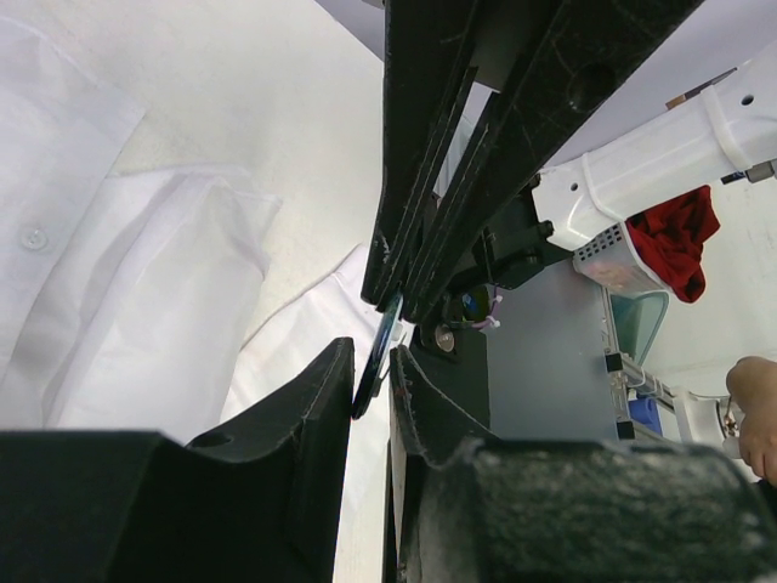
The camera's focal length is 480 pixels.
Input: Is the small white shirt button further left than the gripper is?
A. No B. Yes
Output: B
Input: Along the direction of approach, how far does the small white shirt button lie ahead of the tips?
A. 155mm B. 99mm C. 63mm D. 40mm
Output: B
